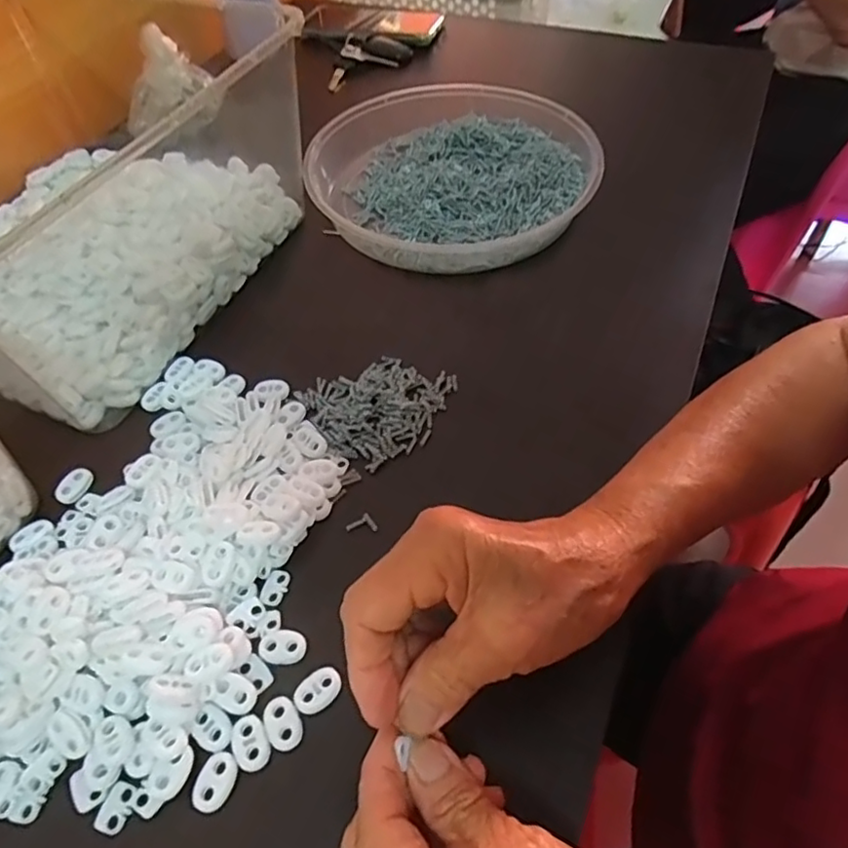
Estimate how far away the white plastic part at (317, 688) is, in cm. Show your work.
Edge pixels: (297, 709), (339, 673)
True span ≈ 2.5 cm
Apparent span = √((339 − 297)² + (709 − 673)²) = 55 px
Focal length ≈ 600 px
Depth = focal length × true span / apparent span = 600 × 2.5 / 55 = 27.3 cm
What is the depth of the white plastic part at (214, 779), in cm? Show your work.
Edge pixels: (230, 753), (200, 812)
True span ≈ 2.8 cm
Apparent span = √((230 − 200)² + (812 − 753)²) = 66 px
Depth = focal length × true span / apparent span = 600 × 2.8 / 66 = 25.5 cm
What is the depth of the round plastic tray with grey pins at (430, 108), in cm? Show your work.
Edge pixels: (303, 176), (603, 176)
True span ≈ 24.6 cm
Apparent span = 603 − 303 = 300 px
Depth = focal length × true span / apparent span = 600 × 24.6 / 300 = 49.2 cm
